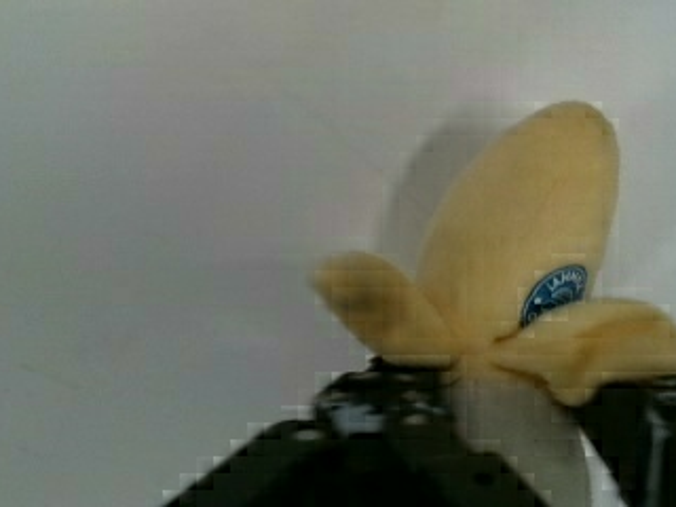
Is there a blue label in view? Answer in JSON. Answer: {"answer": "yes"}
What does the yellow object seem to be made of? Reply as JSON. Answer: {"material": "plush fabric"}
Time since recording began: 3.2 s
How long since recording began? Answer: 3.2 seconds
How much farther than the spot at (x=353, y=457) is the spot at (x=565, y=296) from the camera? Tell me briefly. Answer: by 5.2 centimeters
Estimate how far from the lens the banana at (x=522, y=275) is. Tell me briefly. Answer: Roughly 15.5 centimeters.
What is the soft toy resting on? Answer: The soft toy is resting on a pale, whitish surface.
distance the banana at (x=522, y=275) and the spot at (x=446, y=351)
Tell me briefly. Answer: 2.7 centimeters or so.
